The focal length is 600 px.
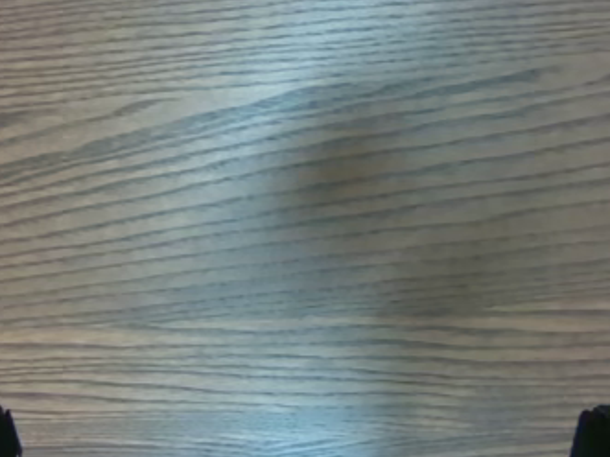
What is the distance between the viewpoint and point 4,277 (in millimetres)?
325

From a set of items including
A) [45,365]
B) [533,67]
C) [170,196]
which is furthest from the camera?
[45,365]

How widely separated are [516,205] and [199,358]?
0.18 meters

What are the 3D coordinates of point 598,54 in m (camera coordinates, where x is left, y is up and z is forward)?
(-0.138, 0.082, 0.281)

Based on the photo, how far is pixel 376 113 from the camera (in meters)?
0.29

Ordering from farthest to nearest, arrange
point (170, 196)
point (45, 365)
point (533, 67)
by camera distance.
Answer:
point (45, 365) > point (170, 196) > point (533, 67)

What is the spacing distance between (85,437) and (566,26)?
13.20 inches

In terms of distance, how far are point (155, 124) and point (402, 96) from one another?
0.408ft

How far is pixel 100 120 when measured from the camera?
30.3 centimetres

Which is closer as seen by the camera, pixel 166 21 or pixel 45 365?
pixel 166 21

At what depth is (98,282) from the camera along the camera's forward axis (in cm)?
32.2

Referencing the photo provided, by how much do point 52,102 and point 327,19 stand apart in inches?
5.73

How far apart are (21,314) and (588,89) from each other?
317 mm

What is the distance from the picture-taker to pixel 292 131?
0.30 meters

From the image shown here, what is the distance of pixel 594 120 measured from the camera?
0.29m

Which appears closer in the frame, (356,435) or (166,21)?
(166,21)

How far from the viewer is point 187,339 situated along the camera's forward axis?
326mm

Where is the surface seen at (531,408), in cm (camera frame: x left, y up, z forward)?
(-12.1, -9.6, 32.2)

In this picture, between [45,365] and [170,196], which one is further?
[45,365]

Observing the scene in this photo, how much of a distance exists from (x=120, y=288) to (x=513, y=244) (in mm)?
207

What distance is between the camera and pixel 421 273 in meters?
0.31

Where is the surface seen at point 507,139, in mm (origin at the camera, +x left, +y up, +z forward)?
(-99, 44, 292)

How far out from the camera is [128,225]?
0.31 meters
